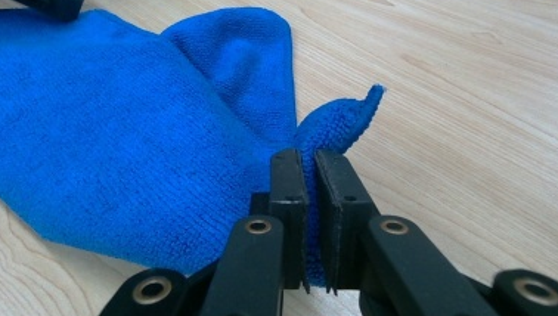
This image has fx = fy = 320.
| nearer item, the spot at (163, 0) vs the blue cloth @ (112, 133) | blue cloth @ (112, 133) |
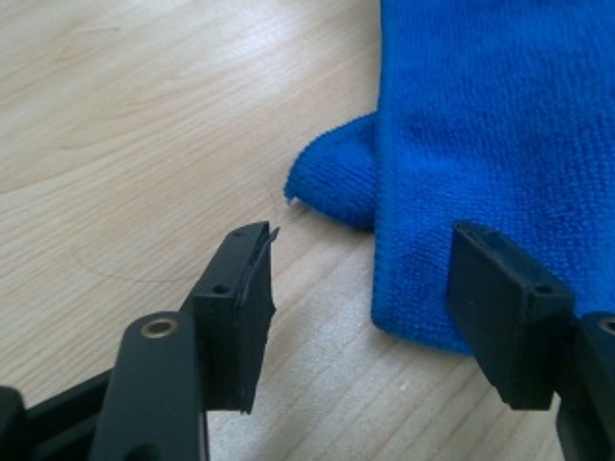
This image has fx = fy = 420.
| nearer item, the spot at (548, 277) vs the cloth @ (565, 145) | spot at (548, 277) |
